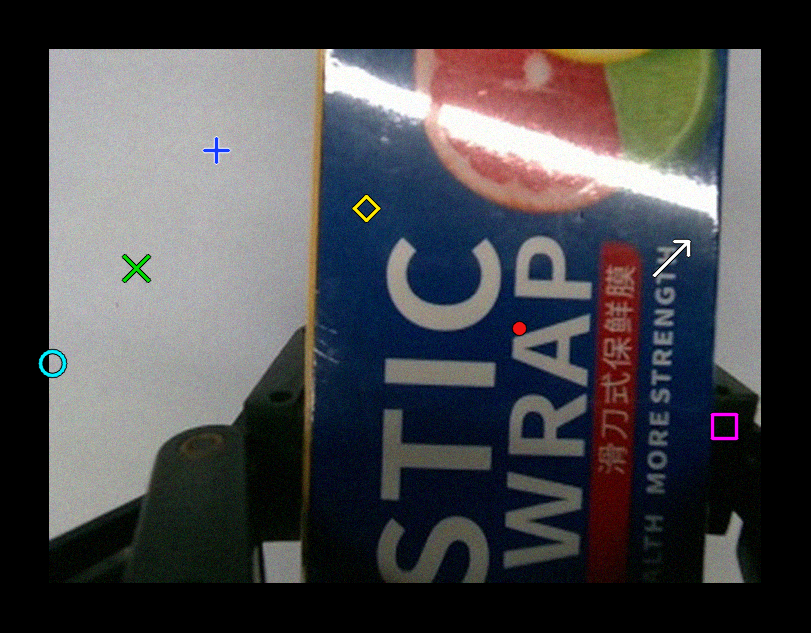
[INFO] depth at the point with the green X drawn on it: 4.6 in
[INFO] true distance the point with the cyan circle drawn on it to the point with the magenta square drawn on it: 5.4 in
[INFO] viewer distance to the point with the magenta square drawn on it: 2.5 in
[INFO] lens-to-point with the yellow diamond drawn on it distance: 2.2 in
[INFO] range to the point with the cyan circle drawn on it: 4.6 in
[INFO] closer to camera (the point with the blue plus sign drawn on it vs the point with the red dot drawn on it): The point with the red dot drawn on it
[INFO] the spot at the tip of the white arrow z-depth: 2.1 in
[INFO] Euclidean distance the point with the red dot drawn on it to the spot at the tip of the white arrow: 0.9 in
